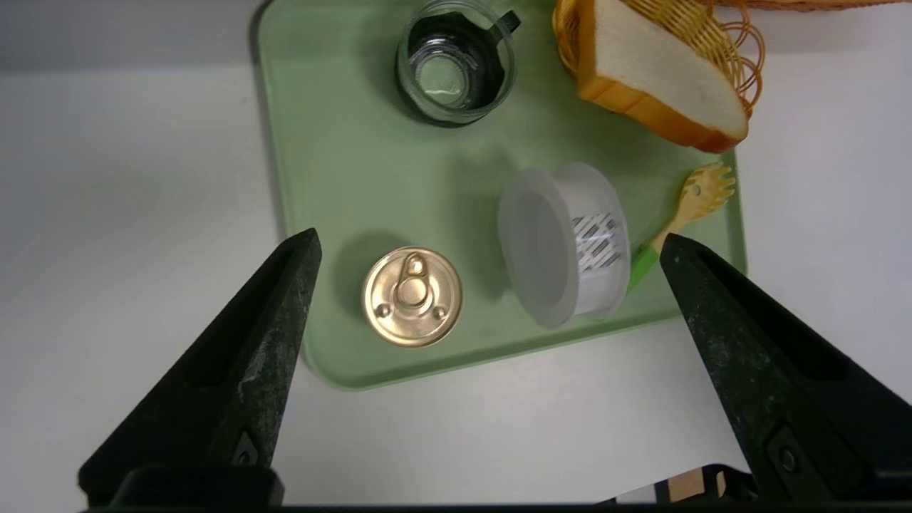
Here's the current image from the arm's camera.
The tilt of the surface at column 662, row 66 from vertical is 61 deg.
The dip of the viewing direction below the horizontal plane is 73 deg.
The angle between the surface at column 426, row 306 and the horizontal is 2 deg.
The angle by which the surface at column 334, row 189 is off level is 0 deg.
